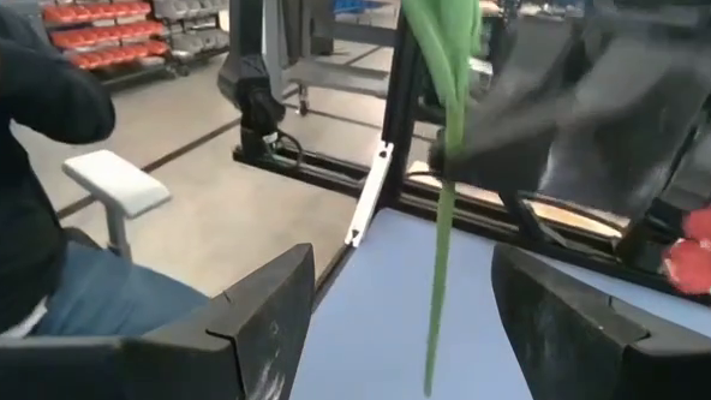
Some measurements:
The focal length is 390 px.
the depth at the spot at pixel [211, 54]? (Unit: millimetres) 3656 mm
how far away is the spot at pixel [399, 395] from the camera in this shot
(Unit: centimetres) 35 cm
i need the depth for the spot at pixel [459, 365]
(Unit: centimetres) 38 cm
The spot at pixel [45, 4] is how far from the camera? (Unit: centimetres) 260 cm
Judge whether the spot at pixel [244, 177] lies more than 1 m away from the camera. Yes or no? yes
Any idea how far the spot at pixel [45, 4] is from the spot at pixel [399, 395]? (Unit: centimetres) 340 cm
